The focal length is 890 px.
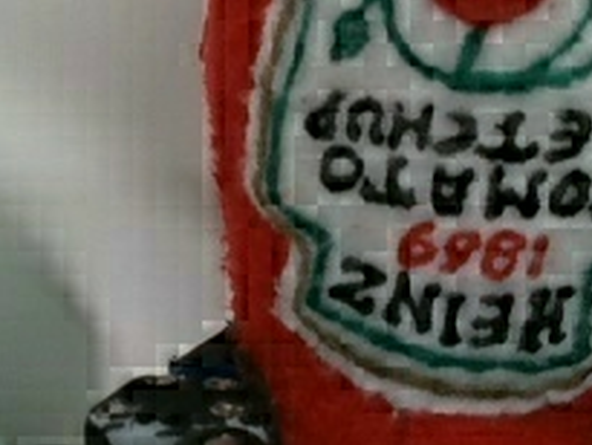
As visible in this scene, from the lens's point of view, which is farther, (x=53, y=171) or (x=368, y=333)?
(x=53, y=171)

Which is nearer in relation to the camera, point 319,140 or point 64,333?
point 319,140

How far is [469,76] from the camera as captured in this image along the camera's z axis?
0.407 feet

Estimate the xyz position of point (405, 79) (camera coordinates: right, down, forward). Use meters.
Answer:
(0.015, -0.020, 0.124)

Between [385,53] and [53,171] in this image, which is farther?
[53,171]

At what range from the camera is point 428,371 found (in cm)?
13.8

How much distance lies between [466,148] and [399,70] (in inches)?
0.57

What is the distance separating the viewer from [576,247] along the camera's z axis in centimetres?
13.2

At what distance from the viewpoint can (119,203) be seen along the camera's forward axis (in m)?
0.217

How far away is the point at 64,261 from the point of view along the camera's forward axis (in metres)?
0.217

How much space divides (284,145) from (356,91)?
0.043ft

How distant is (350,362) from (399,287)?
14 millimetres

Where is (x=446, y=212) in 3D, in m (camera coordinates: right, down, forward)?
(0.021, -0.001, 0.130)

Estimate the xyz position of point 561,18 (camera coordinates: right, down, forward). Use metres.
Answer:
(0.036, -0.027, 0.123)

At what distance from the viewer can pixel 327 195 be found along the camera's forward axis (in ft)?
0.427

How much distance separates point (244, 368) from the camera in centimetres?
13.7

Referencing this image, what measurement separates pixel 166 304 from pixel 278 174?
96mm

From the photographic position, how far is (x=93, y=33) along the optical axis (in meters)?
0.214

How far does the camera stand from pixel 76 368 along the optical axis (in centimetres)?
21.6

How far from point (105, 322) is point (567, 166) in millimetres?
127

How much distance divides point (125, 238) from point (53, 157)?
27mm
